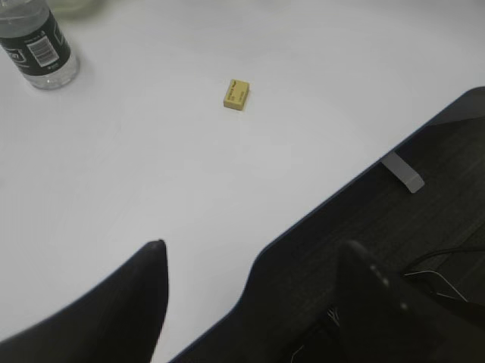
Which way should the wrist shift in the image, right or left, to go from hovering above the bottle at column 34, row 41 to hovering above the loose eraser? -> right
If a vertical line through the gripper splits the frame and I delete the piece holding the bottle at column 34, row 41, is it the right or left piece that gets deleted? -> left
